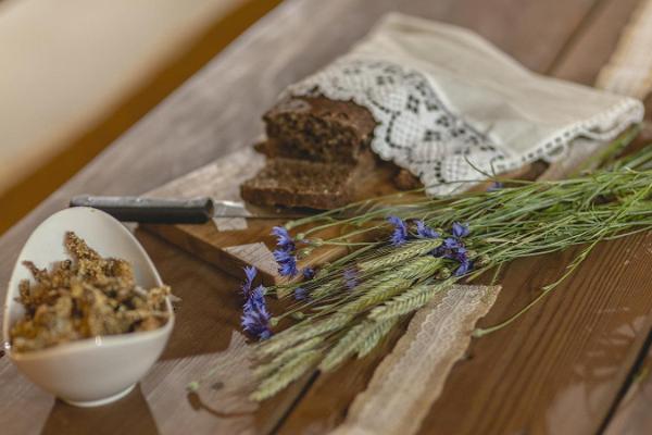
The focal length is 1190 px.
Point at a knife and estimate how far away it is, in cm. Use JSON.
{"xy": [174, 210], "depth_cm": 102.3}
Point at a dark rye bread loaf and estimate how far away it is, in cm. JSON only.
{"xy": [305, 183], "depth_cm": 108.5}
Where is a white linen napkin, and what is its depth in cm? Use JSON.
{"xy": [464, 104], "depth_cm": 118.4}
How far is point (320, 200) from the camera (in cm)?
106.2
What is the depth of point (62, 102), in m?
1.47
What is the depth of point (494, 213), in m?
0.98
